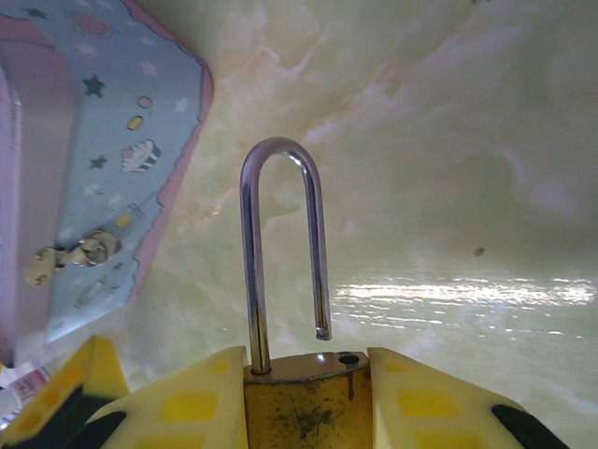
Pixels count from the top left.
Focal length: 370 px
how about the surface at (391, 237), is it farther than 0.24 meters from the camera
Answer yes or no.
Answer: no
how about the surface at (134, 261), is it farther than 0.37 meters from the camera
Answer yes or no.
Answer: no
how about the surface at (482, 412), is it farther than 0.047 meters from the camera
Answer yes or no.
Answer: yes
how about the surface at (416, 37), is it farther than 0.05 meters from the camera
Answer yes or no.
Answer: yes
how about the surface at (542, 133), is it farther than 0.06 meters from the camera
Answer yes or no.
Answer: yes
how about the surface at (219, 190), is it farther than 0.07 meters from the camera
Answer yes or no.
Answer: yes
